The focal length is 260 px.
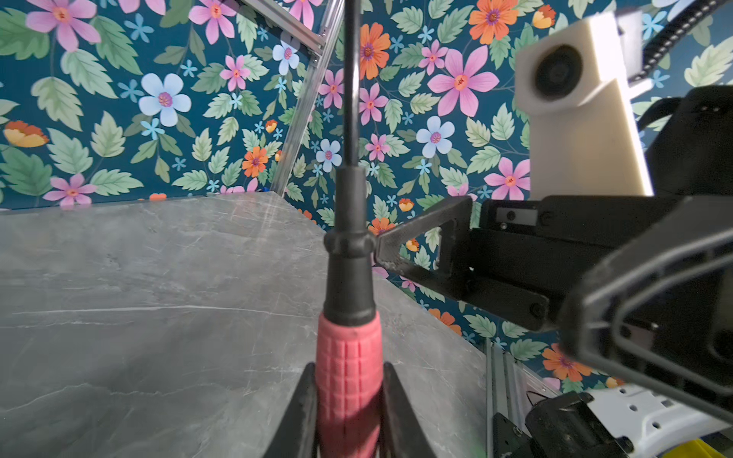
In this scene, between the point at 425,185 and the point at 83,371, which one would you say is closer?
the point at 83,371

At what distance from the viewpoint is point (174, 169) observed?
549 mm

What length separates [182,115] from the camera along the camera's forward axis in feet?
1.671

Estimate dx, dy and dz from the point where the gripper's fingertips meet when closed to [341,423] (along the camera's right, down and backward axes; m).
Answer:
(-0.004, 0.002, 0.022)

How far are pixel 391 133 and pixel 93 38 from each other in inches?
20.90

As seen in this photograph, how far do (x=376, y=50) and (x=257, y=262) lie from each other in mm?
520

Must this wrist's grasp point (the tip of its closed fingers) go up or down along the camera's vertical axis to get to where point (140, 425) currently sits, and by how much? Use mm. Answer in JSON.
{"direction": "down", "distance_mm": 123}

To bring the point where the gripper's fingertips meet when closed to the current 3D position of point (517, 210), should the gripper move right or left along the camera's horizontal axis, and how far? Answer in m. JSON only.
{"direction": "right", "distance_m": 0.096}

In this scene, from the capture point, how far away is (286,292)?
1.546 ft

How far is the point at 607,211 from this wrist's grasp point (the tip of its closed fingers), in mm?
122

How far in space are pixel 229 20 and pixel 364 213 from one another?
60.1cm

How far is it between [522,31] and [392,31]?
10.16 inches

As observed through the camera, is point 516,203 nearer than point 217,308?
Yes

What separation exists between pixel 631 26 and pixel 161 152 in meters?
0.652

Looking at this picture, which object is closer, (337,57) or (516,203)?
(516,203)

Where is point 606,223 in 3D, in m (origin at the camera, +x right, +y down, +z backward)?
(0.107, -0.003, -0.109)

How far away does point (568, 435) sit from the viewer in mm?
288

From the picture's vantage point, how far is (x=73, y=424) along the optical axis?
22.2 centimetres

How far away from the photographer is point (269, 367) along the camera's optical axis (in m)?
0.342

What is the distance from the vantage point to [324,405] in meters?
0.076

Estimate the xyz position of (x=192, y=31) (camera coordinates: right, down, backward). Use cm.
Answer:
(-28.8, -32.9, -45.3)

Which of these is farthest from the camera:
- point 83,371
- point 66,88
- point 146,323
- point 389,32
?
point 389,32

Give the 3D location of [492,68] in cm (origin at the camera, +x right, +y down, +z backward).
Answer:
(27.1, -30.0, -50.8)

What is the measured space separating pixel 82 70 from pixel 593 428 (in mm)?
795

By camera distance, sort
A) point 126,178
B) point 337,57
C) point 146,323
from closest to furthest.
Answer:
point 146,323 < point 126,178 < point 337,57

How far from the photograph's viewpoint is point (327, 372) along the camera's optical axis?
0.247ft

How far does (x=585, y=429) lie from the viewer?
0.285 meters
